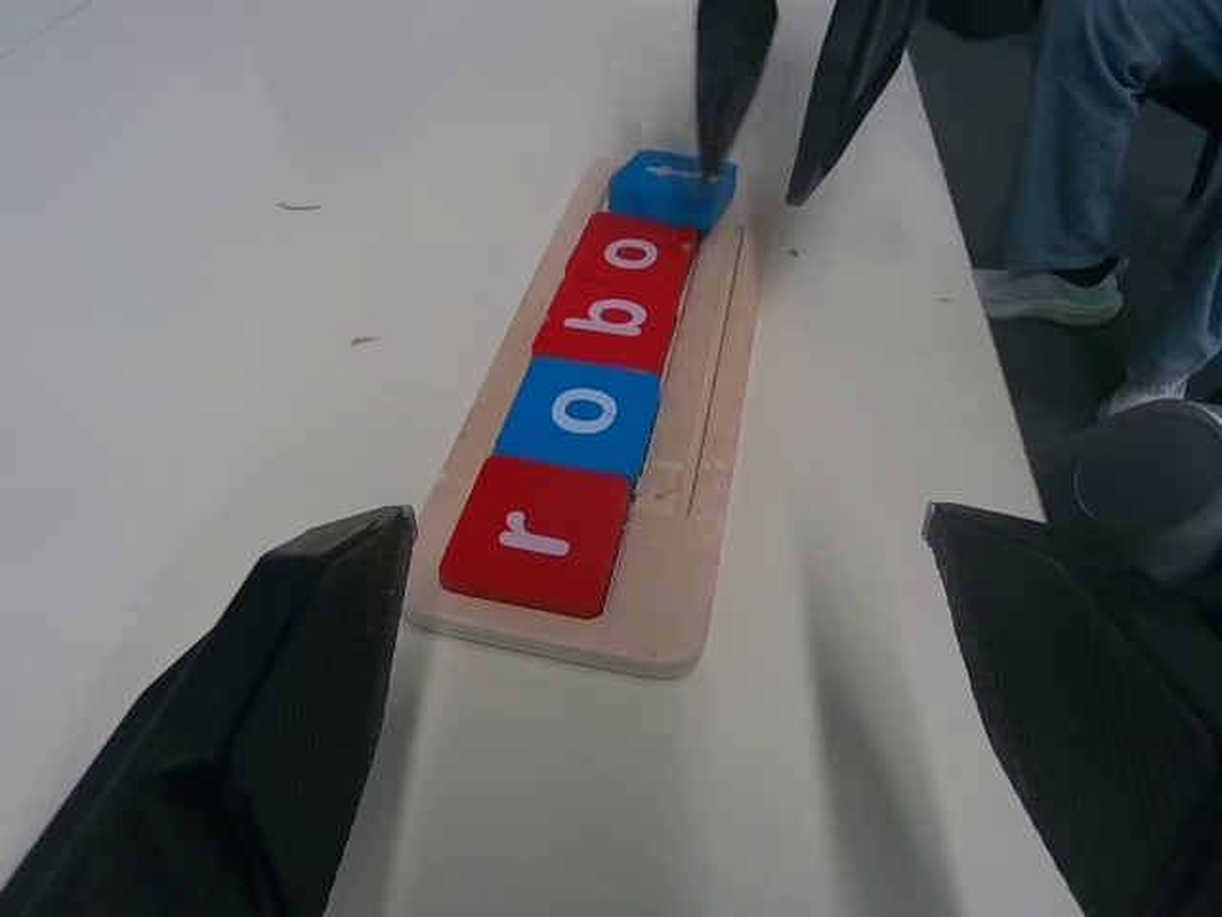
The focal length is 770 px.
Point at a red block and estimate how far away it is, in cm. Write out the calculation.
Position in the image: (537, 535)
Opposite edges: (461, 518), (616, 551)
Size in the image = sqrt((616 - 461)^2 + (551 - 518)^2) = 158 px
Real size: about 3.1 cm
Distance from the camera = focal length * real size / size in the image = 770 * 3.1 / 158 = 15.1 cm
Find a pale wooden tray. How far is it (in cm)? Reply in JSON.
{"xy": [652, 631], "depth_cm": 14.5}
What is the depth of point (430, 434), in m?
0.176
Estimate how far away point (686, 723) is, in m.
0.139
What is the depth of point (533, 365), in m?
0.183
